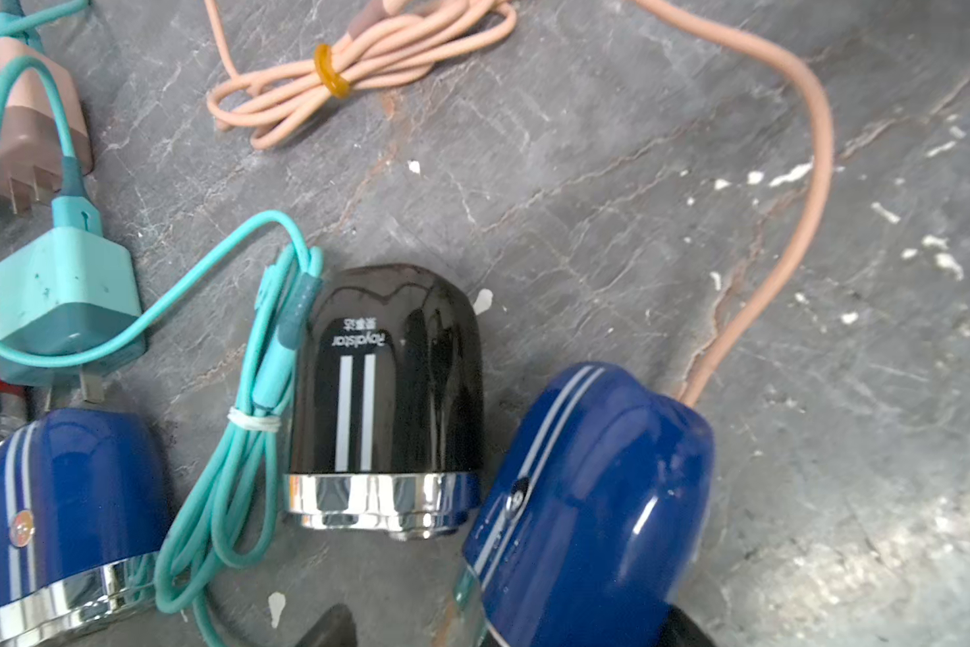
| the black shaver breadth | 52 mm |
